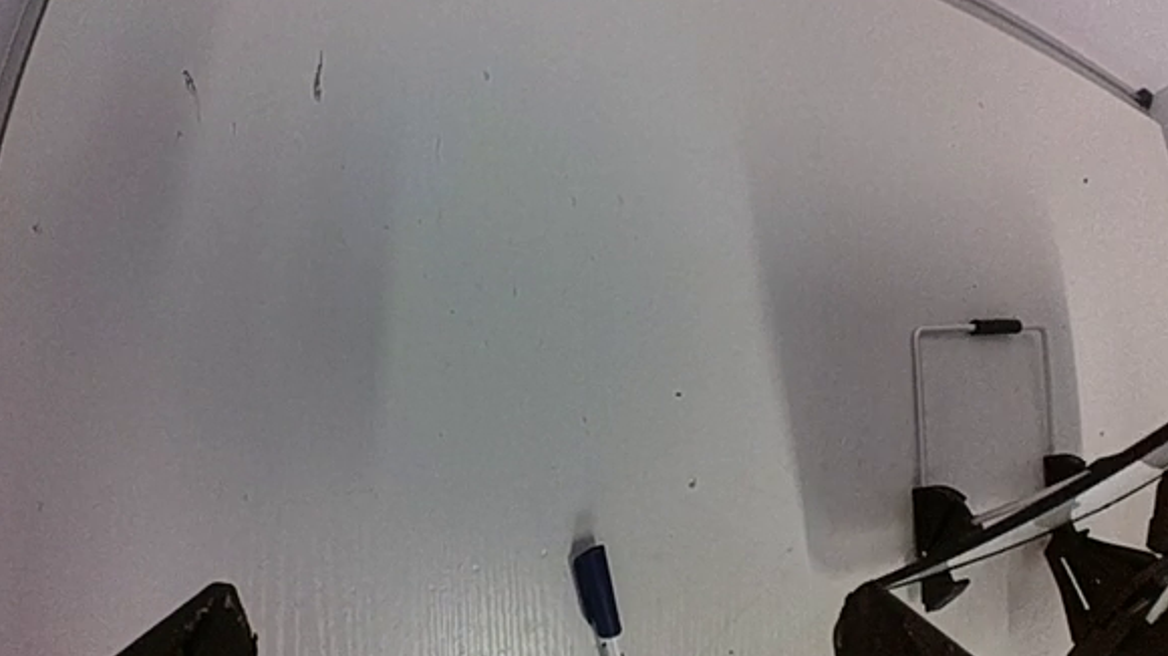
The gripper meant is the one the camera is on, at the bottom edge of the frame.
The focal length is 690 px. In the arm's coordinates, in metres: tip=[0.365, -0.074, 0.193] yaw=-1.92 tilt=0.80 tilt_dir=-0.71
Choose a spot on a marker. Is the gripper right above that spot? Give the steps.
Marker: pixel (593, 574)
Where the gripper would land: (394, 529)
Offset right in the picture ≈ 0.086 m
Offset up in the picture ≈ -0.021 m
Picture right, in the arm's axes = (cos(yaw), sin(yaw)) = (cos(-1.92), sin(-1.92)) = (-0.342, -0.940)
Picture up, in the arm's axes = (-sin(yaw), cos(yaw)) = (0.940, -0.342)
Move = offset right · picture right + offset up · picture up = 0.086 · (-0.342, -0.940) + (-0.021) · (0.940, -0.342) = (-0.049, -0.074) m
Goal = tip + move = (0.365, -0.074) + (-0.049, -0.074) = (0.316, -0.148) m
Length of the move = √((-0.049)² + (-0.074)²) = 0.089 m
Lined up (within 0.02 m)? 0.089 ≥ 0.02, so no
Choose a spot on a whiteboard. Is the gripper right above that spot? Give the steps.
Whiteboard: pixel (637, 176)
Where the gripper would land: (394, 529)
Offset right in the picture ≈ 0.113 m
Offset up in the picture ≈ 0.173 m
Picture right, in the arm's axes = (cos(yaw), sin(yaw)) = (cos(-1.92), sin(-1.92)) = (-0.342, -0.940)
Picture up, in the arm's axes = (-sin(yaw), cos(yaw)) = (0.940, -0.342)
Move = offset right · picture right + offset up · picture up = 0.113 · (-0.342, -0.940) + 0.173 · (0.940, -0.342) = (0.124, -0.165) m
Goal = tip + move = (0.365, -0.074) + (0.124, -0.165) = (0.489, -0.239) m
Length of the move = √(0.124² + (-0.165)²) = 0.206 m
Lined up (within 0.02 m)? 0.206 ≥ 0.02, so no
